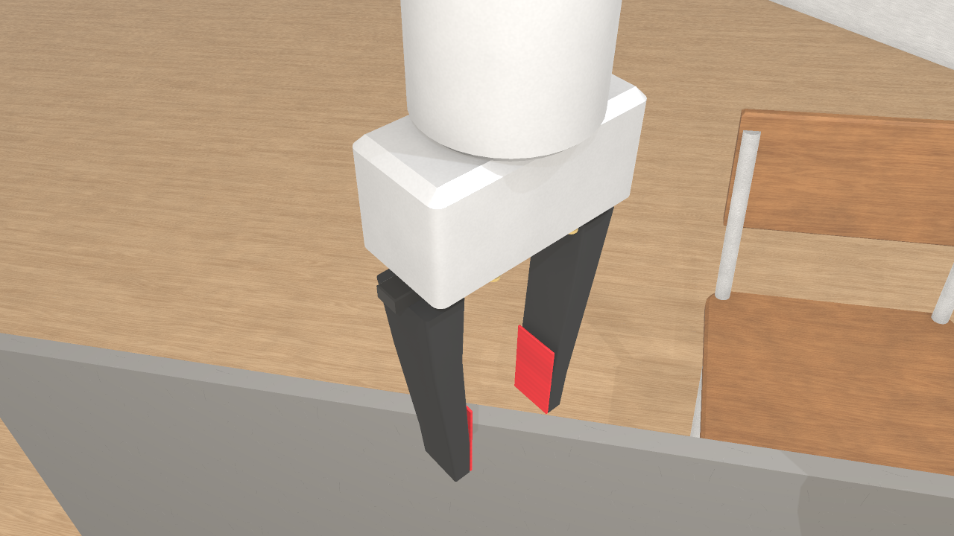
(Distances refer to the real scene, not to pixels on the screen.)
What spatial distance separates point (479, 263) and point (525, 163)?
32mm

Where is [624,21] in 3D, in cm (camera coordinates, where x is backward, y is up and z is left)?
(-366.4, 114.5, -68.2)

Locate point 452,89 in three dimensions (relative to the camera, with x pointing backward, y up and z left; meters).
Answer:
(-0.194, 0.044, 0.006)

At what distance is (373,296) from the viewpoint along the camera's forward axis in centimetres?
227.8

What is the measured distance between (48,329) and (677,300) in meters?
1.781

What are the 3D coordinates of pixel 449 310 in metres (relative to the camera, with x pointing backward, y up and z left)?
(-0.238, -0.013, 0.008)

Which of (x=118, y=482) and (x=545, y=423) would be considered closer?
(x=545, y=423)

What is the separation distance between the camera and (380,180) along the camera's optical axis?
0.701 feet

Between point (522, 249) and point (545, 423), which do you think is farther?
point (545, 423)

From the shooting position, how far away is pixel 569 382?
198.0 cm

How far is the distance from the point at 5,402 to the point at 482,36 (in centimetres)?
81.2

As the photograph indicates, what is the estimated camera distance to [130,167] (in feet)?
9.594

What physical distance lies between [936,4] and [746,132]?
237.6cm

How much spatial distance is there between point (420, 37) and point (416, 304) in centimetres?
8.2

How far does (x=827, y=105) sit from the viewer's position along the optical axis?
295.5 cm

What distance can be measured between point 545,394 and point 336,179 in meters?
2.526

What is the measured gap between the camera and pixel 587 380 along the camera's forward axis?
1.980 metres

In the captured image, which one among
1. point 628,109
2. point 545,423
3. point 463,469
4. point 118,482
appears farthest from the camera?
point 118,482

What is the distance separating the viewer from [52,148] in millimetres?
3070

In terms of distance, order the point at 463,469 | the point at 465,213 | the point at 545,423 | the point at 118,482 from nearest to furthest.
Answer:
1. the point at 465,213
2. the point at 463,469
3. the point at 545,423
4. the point at 118,482

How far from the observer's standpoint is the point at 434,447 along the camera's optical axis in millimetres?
310

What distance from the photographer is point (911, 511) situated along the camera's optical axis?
0.582 m

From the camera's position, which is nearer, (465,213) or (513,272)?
(465,213)
